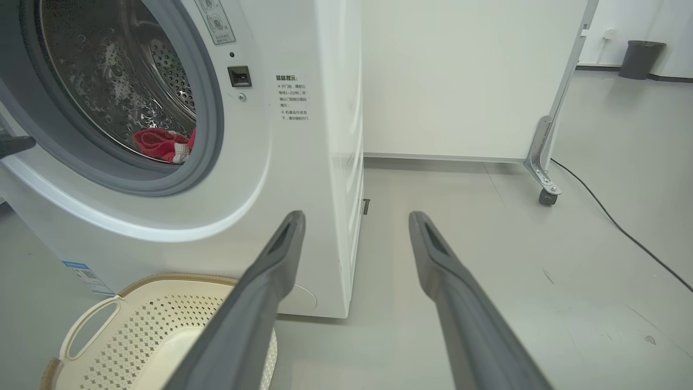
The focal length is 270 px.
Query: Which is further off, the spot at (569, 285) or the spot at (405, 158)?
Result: The spot at (405, 158)
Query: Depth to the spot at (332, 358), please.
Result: 45.3 centimeters
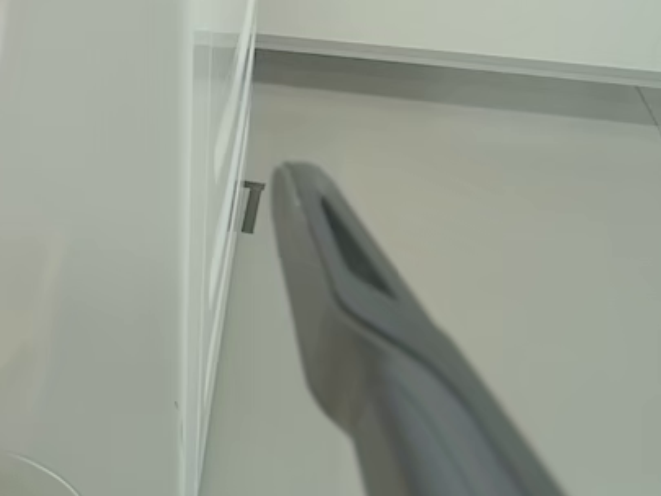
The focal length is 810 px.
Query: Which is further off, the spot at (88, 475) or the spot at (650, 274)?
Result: The spot at (650, 274)
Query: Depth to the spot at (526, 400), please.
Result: 67.0 centimeters
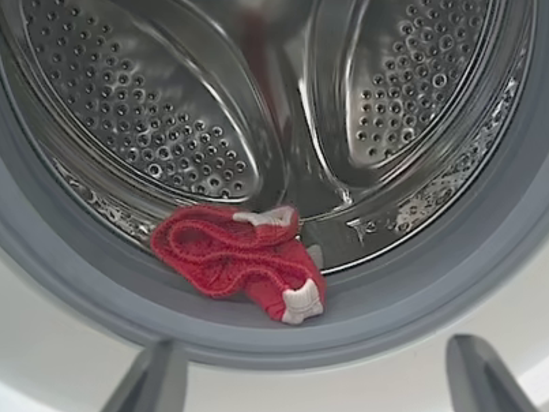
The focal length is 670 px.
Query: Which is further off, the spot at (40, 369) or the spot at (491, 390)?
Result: The spot at (40, 369)
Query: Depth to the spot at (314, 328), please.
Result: 35.8 centimeters
